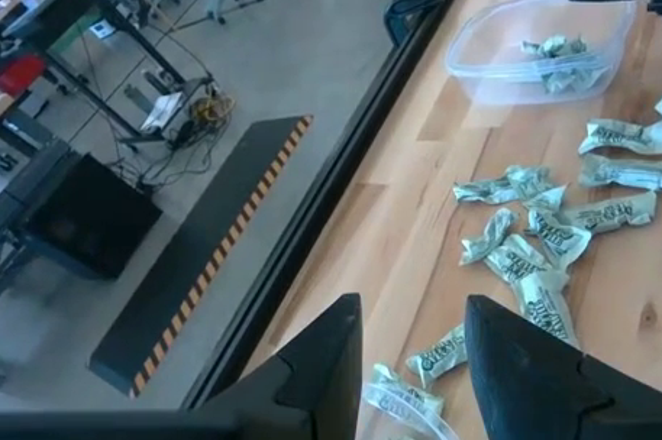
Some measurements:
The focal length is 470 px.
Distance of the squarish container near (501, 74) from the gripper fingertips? approximately 12.8 in
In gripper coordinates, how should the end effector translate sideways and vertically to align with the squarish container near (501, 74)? 3.7 in to the right, 1.8 in up
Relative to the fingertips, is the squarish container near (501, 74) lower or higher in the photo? higher
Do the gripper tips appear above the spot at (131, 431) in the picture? yes
